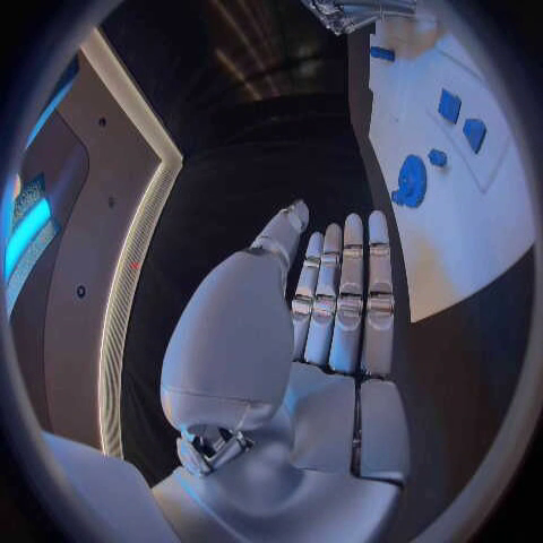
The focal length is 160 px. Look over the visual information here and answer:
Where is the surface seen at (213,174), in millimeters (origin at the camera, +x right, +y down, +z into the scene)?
(-464, -599, 1053)

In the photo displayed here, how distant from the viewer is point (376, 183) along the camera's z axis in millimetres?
321

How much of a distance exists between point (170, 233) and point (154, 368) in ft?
2.675

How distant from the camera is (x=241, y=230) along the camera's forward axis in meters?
0.790

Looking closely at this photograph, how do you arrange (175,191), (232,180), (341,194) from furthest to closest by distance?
(175,191), (232,180), (341,194)

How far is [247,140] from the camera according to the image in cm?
103.9

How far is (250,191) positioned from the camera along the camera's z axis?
85.0cm

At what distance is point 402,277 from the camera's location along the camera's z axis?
0.729 ft

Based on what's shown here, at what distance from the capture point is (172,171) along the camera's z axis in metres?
1.292

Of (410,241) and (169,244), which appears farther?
(169,244)

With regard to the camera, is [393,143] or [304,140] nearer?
[393,143]

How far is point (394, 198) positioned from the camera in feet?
0.647

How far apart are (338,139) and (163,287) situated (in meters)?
1.397

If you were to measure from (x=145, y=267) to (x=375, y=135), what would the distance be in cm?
161.6

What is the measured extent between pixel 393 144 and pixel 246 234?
0.680 meters

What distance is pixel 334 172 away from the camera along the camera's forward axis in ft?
2.287

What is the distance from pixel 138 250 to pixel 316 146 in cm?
155.8

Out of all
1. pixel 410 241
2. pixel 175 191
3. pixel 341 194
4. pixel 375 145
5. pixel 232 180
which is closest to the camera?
pixel 410 241

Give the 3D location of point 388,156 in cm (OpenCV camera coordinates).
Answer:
(23.6, -18.8, 22.8)

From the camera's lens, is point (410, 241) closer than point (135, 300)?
Yes

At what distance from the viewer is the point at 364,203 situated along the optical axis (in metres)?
0.631

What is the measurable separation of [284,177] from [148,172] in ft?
4.530

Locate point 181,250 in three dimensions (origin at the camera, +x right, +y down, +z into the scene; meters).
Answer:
(-0.624, -0.114, 0.940)
